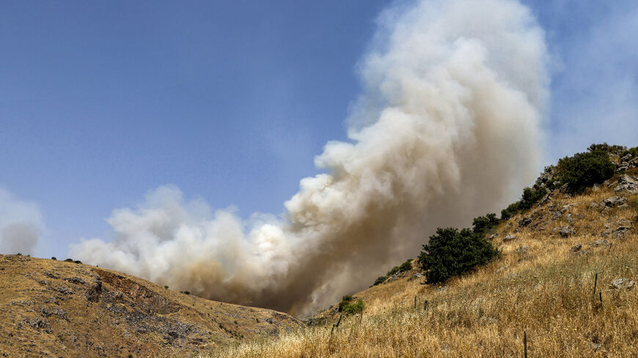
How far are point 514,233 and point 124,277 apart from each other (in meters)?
40.6

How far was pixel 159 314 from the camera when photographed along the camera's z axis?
3397 centimetres

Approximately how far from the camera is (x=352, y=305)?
997 inches

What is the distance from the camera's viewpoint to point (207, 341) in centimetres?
3102

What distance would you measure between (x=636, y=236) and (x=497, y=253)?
20.7ft

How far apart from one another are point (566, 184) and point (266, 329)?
123 ft

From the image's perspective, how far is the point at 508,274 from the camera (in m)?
14.0

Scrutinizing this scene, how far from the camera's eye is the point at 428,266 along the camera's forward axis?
2145 cm

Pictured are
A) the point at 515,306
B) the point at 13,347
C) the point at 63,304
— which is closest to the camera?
the point at 515,306

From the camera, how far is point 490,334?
260 inches

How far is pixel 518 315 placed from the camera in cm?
757

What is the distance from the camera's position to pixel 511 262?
16.9 metres

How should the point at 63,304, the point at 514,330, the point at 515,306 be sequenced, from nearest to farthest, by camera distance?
the point at 514,330, the point at 515,306, the point at 63,304

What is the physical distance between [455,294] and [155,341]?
26857mm

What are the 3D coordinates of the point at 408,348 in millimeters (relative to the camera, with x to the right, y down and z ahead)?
(1838, 3495, 6617)

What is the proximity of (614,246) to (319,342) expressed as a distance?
14.9 meters

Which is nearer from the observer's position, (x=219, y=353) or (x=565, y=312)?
(x=565, y=312)

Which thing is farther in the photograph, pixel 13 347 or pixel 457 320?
pixel 13 347

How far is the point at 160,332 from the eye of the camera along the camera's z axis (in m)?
30.0

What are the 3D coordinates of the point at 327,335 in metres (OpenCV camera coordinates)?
(0.22, 4.10, 8.38)

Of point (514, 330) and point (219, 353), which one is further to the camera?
point (219, 353)

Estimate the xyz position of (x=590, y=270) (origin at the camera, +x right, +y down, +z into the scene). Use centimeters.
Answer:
(862, 291, 1018)

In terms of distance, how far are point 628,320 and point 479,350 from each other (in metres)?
3.01
